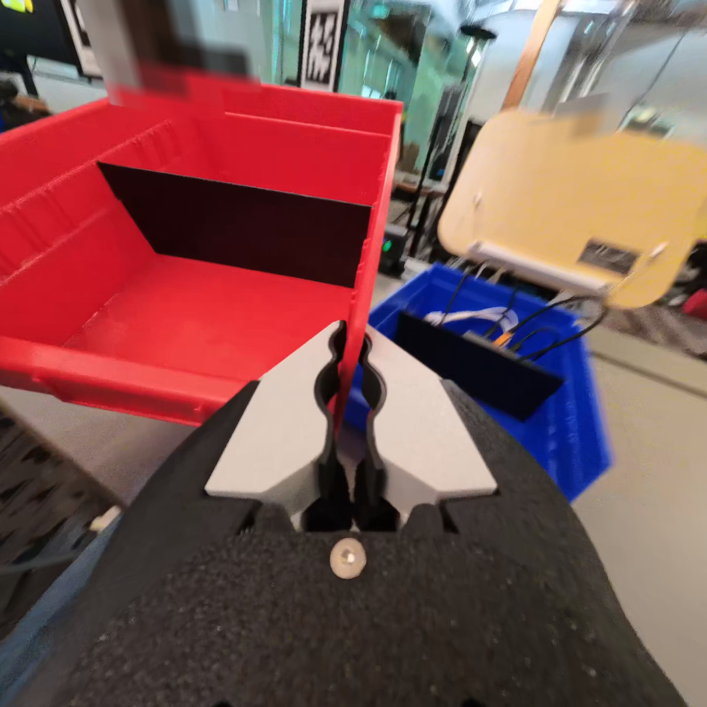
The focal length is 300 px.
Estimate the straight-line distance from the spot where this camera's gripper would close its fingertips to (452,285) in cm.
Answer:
35.8

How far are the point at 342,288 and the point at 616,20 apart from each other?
597.2cm

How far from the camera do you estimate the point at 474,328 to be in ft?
1.53

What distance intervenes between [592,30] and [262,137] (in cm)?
622.5

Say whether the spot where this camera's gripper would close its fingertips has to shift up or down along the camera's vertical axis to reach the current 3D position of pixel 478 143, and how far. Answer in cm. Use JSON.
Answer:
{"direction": "up", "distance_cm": 33.3}

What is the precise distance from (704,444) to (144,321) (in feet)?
2.18

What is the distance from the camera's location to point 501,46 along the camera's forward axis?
4.46 meters

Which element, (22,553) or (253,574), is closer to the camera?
(253,574)

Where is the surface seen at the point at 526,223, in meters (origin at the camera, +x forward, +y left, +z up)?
(0.475, -0.278, 0.208)

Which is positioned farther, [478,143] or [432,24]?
[432,24]

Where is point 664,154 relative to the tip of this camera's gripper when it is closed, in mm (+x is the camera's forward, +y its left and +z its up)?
(273, -445, 270)

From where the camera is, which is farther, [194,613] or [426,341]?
[426,341]

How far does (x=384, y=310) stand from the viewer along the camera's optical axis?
1.088 ft

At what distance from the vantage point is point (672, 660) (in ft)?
0.66

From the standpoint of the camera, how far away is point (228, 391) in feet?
0.43

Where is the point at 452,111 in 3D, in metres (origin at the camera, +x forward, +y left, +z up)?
(1.651, -0.550, 1.348)

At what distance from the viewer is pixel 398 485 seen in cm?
6.9

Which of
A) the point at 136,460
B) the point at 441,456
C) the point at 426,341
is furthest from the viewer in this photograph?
the point at 426,341

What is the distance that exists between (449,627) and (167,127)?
369 mm

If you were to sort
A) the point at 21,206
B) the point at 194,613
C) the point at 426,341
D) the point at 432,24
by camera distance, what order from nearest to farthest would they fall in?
the point at 194,613, the point at 21,206, the point at 426,341, the point at 432,24

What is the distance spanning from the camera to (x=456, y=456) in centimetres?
7.1

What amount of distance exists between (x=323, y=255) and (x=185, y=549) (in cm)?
21.6

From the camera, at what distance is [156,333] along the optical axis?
0.22m

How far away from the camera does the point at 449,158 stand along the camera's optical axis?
447.9cm

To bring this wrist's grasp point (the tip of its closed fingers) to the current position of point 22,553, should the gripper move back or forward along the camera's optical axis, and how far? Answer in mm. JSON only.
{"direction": "forward", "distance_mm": 366}

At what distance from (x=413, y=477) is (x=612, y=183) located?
0.60 m

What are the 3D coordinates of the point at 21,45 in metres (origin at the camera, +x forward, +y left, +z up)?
(2.244, 2.515, 2.334)
